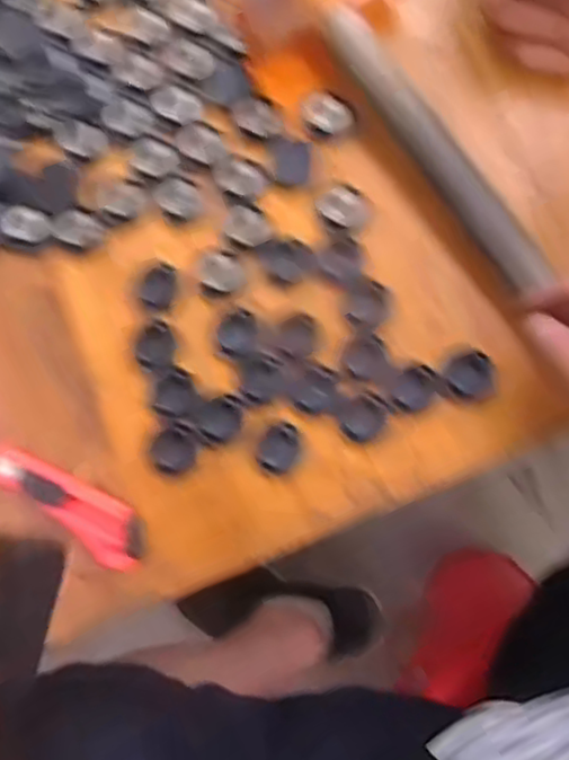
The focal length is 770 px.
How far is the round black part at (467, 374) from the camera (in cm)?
46.1
